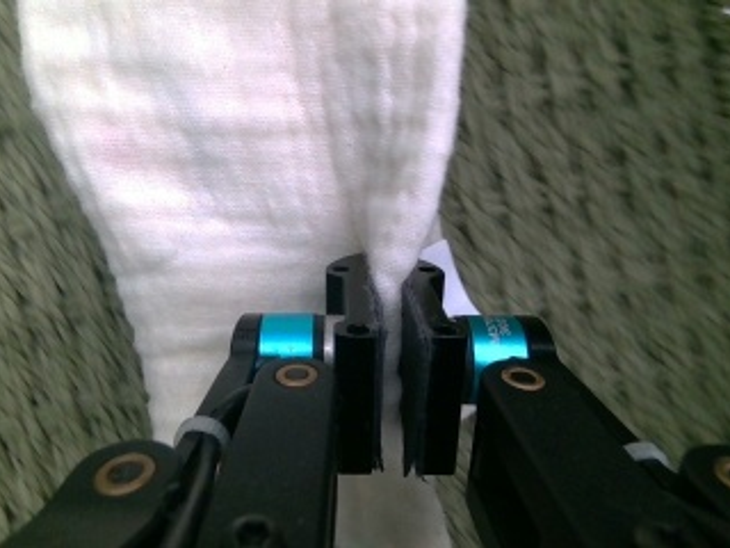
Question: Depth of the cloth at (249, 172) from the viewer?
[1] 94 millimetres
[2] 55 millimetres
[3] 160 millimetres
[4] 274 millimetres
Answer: 1

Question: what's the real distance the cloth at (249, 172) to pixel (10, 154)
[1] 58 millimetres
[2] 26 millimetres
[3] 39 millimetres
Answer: 1

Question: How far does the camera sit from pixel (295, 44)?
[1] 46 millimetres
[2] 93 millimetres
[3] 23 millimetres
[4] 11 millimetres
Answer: 2

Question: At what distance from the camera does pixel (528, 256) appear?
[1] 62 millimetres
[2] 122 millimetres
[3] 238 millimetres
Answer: 2

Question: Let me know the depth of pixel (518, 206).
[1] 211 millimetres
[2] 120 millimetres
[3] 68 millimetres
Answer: 2

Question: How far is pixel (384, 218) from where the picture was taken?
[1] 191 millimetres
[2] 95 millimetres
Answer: 2

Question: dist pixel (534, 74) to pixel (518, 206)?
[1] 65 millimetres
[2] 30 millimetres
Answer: 2

